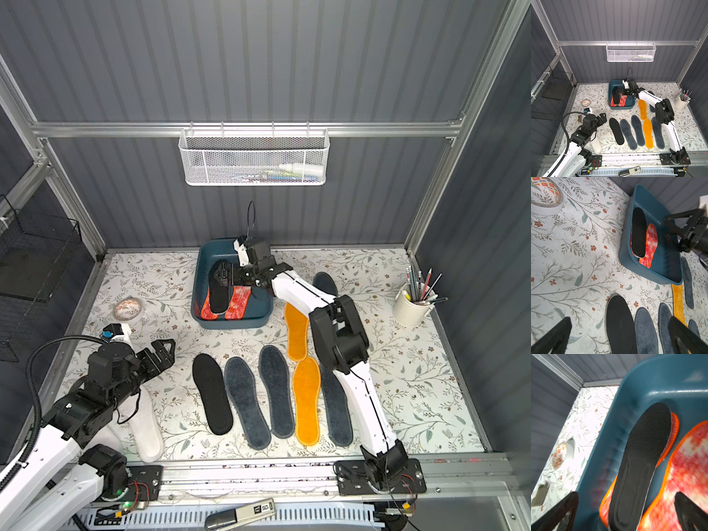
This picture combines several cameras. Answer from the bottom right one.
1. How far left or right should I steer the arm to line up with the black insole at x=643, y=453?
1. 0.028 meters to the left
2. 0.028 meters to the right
2
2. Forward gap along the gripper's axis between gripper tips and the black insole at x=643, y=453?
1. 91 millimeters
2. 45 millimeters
1
